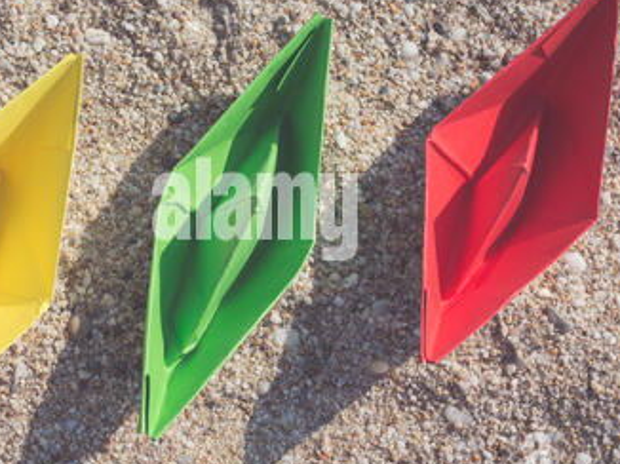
Give me the range from the camera to the red paper boat located at (516, 172). Give it in cm.
=> approximately 38.7 centimeters
Give me the range from the camera to the green paper boat located at (246, 206). Give it in cm.
=> approximately 39.0 centimeters
How far away does the surface at (38, 37) sit from the point where this was shot? Give it in cm.
=> approximately 40.5 centimeters
Could you estimate how far the surface at (16, 253) is from the camera? Give it in cm.
=> approximately 38.8 centimeters
Estimate, in the real 3D scene, the distance from the red paper boat located at (516, 172) to the green paper boat located at (246, 206). Give it in cm.
=> approximately 8.5 centimeters
Camera distance of the surface at (552, 189)? Give it in cm.
=> approximately 39.6 centimeters
